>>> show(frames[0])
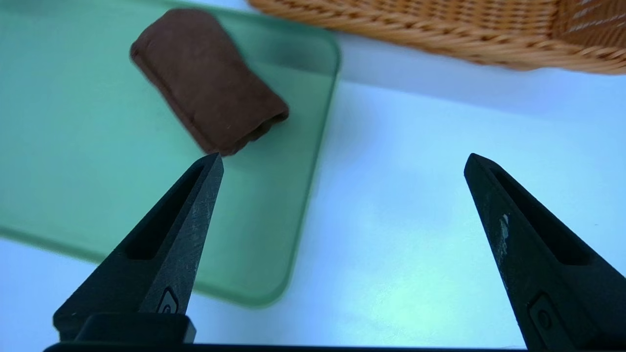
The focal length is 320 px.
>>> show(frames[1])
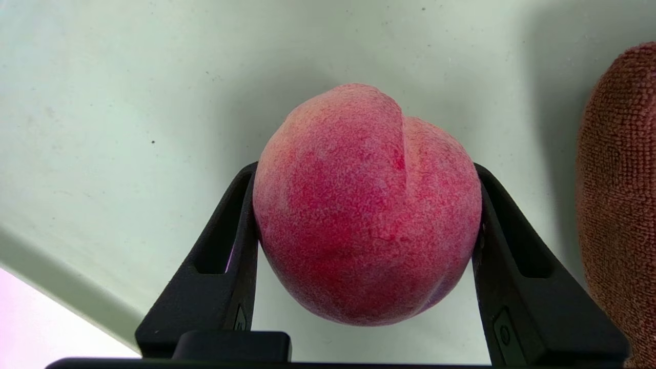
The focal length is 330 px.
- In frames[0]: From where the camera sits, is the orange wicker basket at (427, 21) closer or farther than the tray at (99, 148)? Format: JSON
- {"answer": "closer"}
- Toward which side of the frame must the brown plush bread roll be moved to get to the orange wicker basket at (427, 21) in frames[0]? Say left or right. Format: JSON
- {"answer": "right"}
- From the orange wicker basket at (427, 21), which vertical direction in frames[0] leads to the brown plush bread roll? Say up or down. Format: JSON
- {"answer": "down"}
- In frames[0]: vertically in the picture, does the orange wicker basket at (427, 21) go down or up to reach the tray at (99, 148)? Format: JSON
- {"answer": "down"}
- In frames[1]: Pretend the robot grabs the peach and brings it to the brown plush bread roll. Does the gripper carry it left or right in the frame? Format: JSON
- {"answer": "right"}
